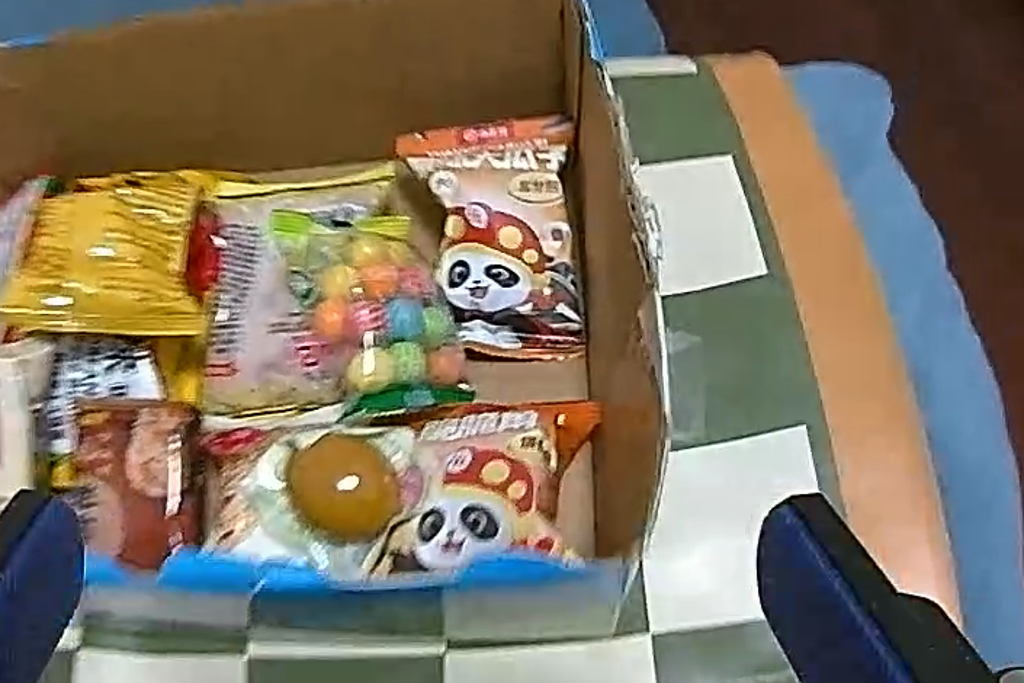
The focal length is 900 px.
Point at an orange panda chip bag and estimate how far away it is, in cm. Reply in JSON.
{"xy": [507, 240], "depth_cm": 38.2}
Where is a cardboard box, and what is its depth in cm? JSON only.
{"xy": [297, 82], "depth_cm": 41.1}
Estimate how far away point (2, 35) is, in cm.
117.2
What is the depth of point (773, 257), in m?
0.381
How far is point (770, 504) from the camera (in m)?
0.320
